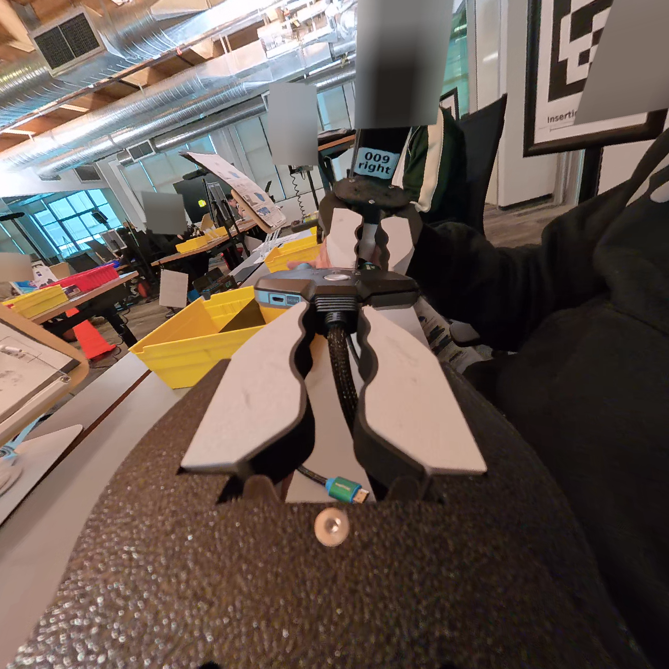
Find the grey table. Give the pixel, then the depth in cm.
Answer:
(108,398), 57.0 cm

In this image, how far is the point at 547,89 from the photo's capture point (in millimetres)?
540

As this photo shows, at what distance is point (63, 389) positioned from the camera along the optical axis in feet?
1.403

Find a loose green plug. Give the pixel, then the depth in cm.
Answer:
[344,489], 25.5 cm

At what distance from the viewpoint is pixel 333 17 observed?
385.8 cm

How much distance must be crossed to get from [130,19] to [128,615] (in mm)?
4361

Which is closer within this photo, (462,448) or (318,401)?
(462,448)

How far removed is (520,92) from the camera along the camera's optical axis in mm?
3004

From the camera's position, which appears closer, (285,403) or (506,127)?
(285,403)

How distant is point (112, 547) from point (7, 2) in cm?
563.0

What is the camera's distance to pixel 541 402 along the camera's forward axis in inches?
9.41

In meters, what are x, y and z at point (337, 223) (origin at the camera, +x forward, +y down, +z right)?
(0.241, -0.095, 0.003)

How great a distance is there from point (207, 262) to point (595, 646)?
4077 millimetres

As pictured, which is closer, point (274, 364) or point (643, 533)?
point (274, 364)

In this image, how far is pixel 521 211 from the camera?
344.6 cm

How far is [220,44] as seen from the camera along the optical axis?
462.4 cm

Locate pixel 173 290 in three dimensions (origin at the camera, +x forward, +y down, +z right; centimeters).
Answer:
(338.2, -53.1, -193.7)

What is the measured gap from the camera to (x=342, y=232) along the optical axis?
0.769 ft

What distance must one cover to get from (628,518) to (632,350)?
10.5 cm

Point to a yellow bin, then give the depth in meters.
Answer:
(202, 340), 0.435 meters
